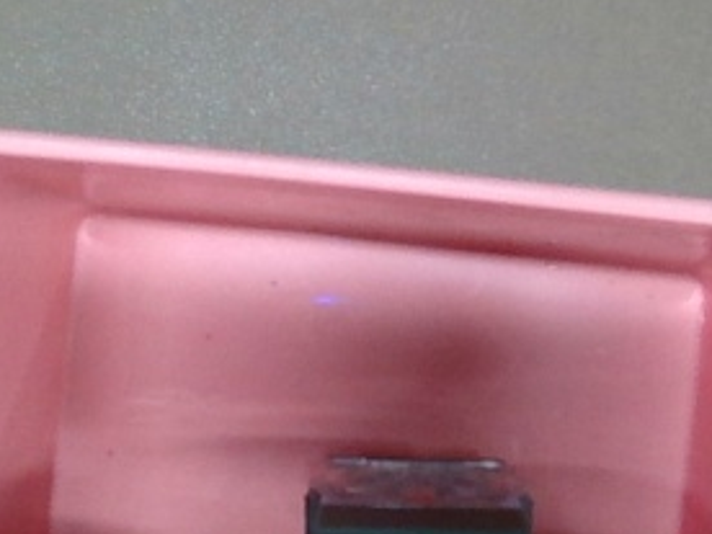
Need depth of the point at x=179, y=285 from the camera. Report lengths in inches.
7.9 inches
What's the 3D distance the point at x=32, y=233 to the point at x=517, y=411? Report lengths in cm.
10.0 centimeters
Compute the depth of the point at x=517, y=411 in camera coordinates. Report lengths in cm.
20.1 centimeters
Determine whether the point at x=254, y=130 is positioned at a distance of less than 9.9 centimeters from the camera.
nope
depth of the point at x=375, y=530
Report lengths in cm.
14.6 centimeters
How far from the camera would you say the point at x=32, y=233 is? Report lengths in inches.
6.9 inches
